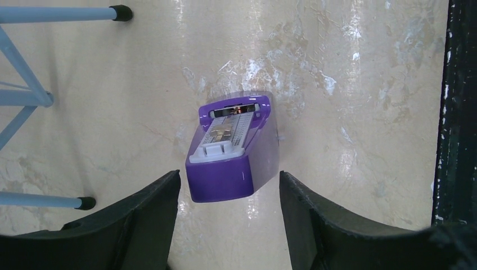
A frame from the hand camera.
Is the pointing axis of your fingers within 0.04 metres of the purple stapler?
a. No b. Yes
b

